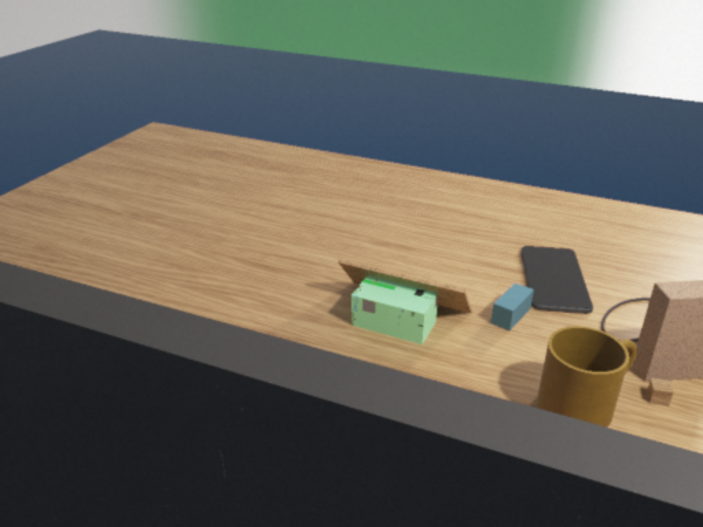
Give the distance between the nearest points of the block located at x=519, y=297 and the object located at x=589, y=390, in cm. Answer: 10
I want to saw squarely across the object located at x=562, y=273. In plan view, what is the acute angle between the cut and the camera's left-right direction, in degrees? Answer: 6
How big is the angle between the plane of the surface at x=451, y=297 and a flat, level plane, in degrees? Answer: 50
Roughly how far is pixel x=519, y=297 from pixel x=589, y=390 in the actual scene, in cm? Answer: 20
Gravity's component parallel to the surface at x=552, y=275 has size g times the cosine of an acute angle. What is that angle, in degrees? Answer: 90
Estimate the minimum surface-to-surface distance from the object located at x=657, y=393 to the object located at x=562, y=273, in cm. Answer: 14
